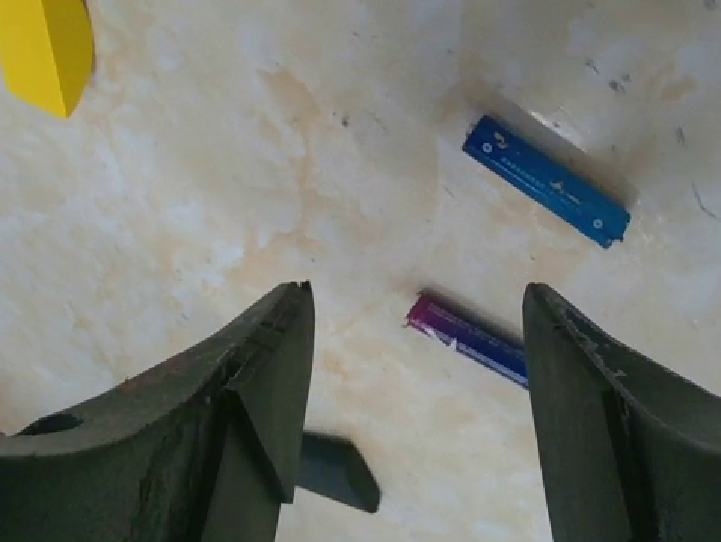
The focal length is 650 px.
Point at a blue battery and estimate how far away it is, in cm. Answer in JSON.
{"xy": [495, 147], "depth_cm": 15.2}
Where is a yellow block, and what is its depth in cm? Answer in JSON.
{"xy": [38, 17], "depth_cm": 18.3}
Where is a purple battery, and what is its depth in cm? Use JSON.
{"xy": [438, 319], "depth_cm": 19.7}
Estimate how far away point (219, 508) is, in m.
0.081
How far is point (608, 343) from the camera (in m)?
0.105
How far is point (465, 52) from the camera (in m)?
0.150
